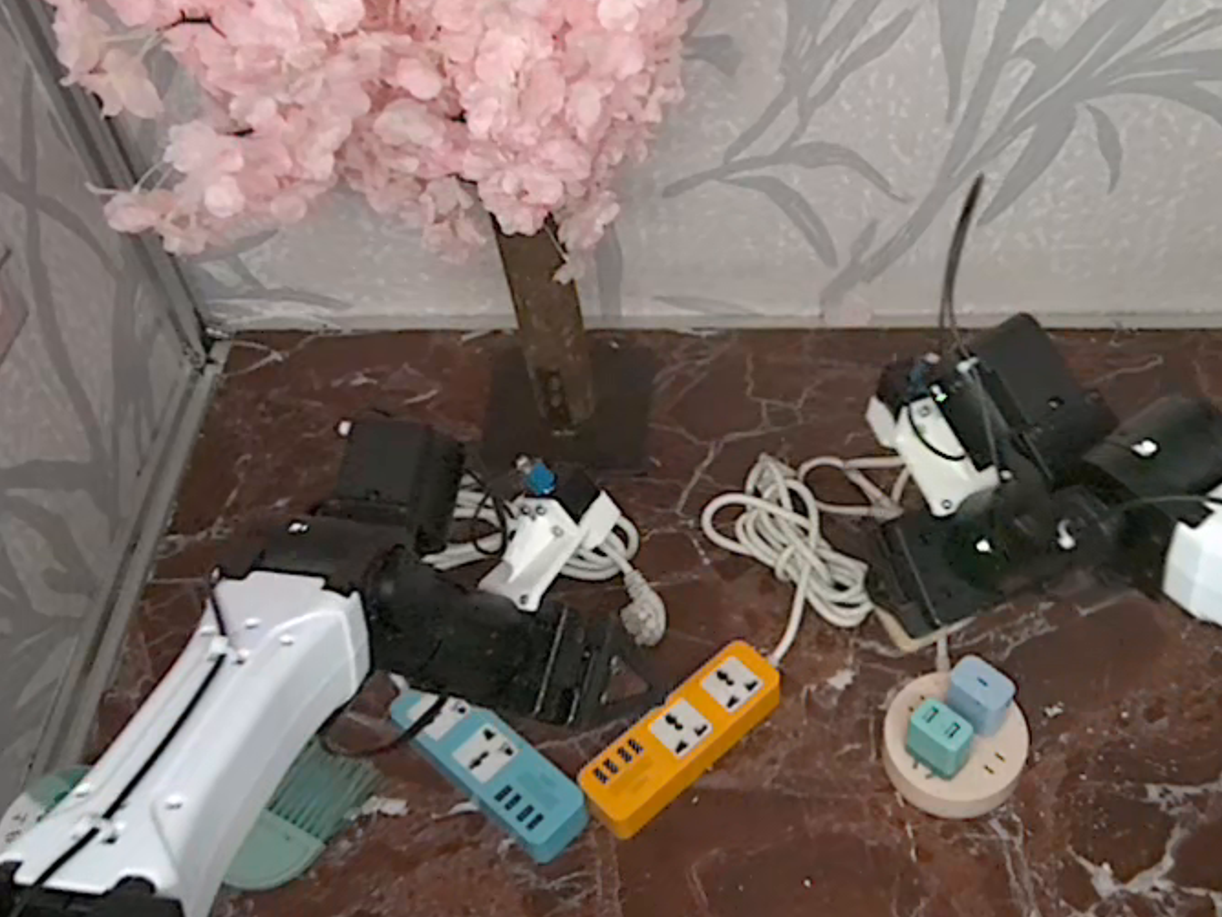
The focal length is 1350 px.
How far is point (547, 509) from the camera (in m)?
0.78
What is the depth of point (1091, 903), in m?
0.90
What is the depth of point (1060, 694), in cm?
100.1
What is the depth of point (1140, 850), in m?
0.92
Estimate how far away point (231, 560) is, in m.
0.60
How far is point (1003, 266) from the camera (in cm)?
122.8
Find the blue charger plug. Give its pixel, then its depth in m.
(979, 696), 0.922 m
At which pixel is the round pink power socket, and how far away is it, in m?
(996, 767), 0.928 m
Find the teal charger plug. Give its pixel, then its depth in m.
(933, 740), 0.894 m
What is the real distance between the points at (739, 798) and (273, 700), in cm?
46.6
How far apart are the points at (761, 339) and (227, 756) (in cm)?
76.9
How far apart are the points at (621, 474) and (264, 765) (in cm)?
62.4
